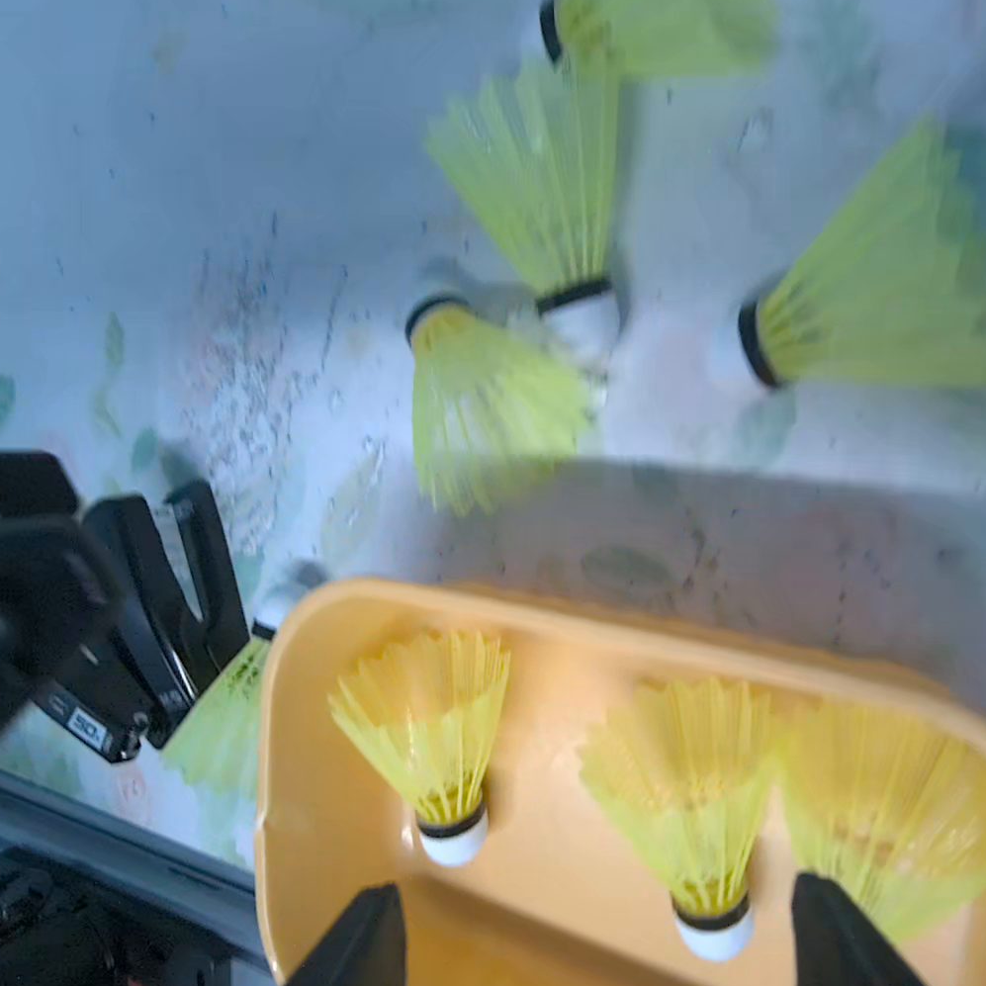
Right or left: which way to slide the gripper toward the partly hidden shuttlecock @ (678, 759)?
right
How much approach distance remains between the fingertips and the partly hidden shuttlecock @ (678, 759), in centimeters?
10.9 centimeters
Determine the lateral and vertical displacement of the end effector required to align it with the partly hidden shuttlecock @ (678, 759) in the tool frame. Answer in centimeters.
3.4 centimeters right, then 8.0 centimeters down
